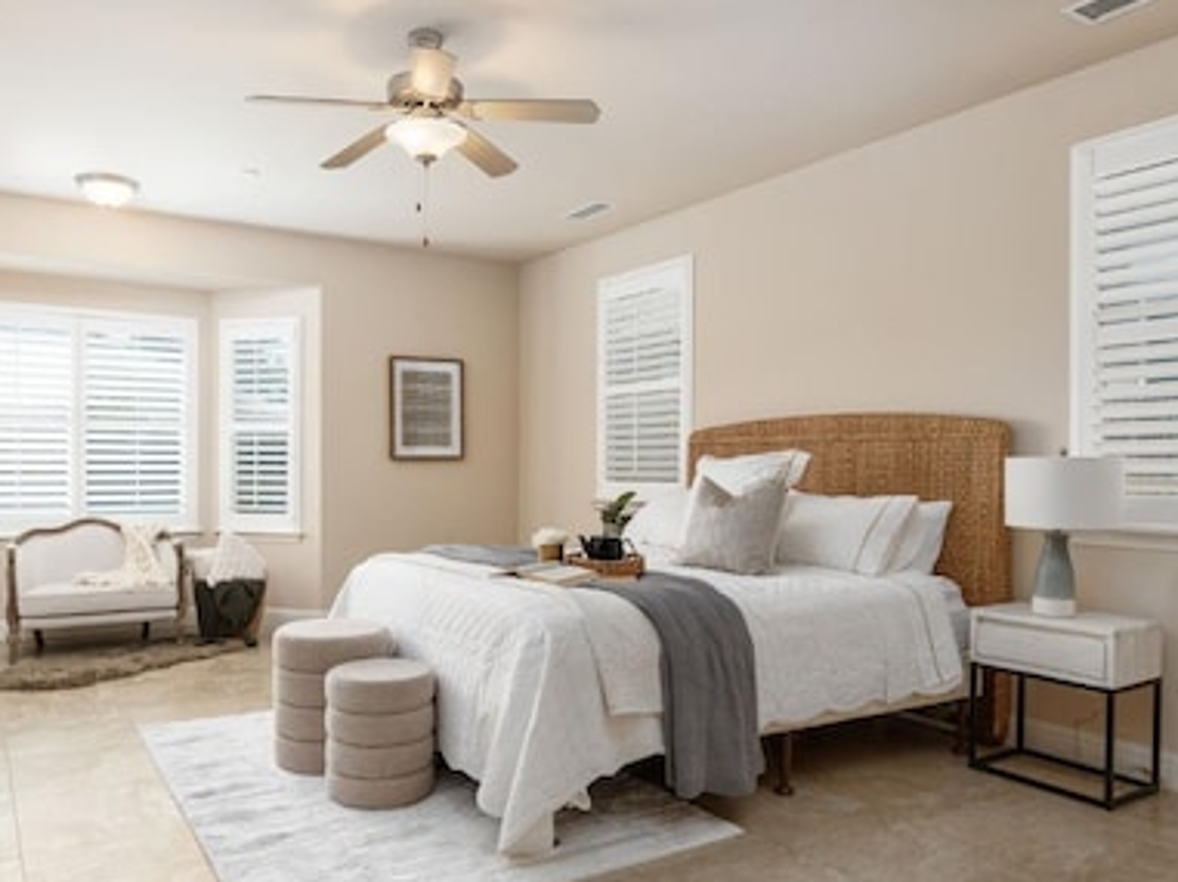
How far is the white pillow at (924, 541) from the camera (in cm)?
419.9
